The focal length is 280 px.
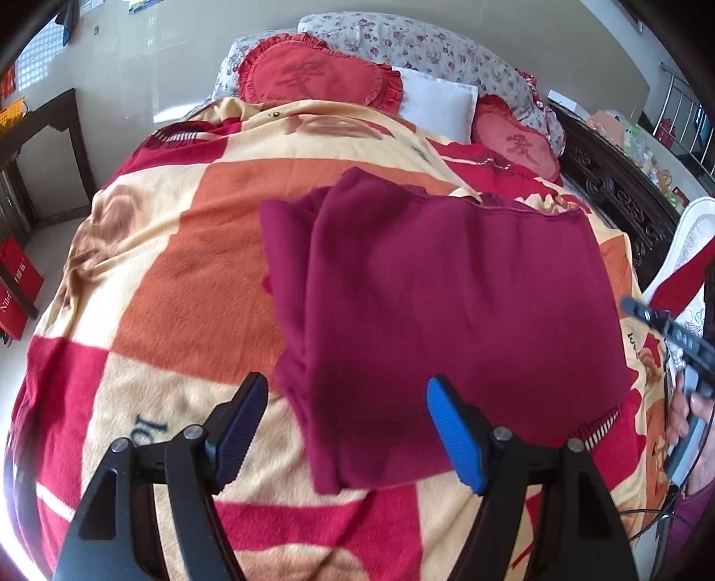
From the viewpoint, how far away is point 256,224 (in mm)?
232

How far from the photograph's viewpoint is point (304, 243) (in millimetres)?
182

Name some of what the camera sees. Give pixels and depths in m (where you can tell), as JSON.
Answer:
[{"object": "dark side table", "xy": [53, 114]}, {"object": "white pillow", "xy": [438, 103], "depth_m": 0.580}, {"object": "maroon garment", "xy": [447, 291], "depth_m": 0.192}, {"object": "red box", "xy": [29, 280]}, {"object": "flowered bolster", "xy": [425, 49]}]

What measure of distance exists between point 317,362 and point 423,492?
11.8cm

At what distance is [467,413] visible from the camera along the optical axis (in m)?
0.083

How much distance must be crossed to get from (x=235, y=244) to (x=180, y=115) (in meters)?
1.239

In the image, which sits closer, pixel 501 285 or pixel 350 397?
pixel 350 397

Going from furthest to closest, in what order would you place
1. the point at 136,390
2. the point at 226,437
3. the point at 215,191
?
the point at 215,191 > the point at 136,390 > the point at 226,437

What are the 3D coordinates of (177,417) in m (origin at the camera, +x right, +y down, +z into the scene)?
(-0.109, 0.073, 0.143)

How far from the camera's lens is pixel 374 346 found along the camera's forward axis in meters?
0.163

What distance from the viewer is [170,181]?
237mm

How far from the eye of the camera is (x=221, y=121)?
35.0cm

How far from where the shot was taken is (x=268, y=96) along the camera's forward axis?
517 mm

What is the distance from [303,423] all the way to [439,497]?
11.0 cm

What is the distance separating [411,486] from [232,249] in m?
0.231

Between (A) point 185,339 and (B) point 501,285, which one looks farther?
(B) point 501,285

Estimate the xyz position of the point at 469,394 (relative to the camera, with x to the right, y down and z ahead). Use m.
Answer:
(0.087, 0.063, 0.171)

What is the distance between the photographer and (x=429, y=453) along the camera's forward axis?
0.151 m
